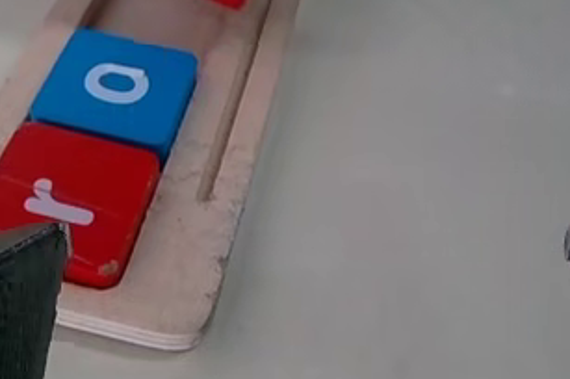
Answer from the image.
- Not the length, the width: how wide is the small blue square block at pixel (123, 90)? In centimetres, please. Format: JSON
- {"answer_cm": 3.2}
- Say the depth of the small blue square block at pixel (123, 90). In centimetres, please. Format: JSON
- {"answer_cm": 16.3}
